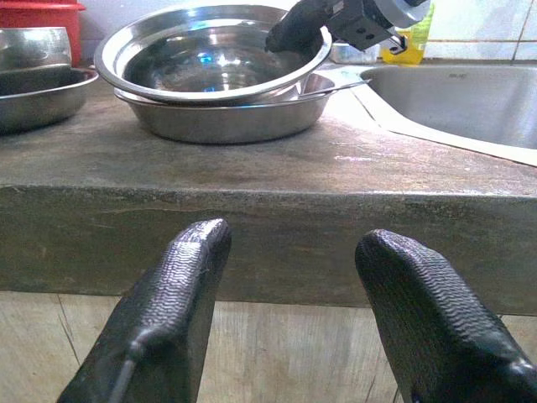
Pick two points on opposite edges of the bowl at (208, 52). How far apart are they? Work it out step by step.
Physical size: about 15.8 cm
Edge pixels: (98, 48), (326, 57)
Size in pixels = sqrt((326 - 98)^2 + (57 - 48)^2) = 228 px
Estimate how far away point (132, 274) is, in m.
0.197
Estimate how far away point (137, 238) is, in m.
0.184
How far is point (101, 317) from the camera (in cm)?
24.3
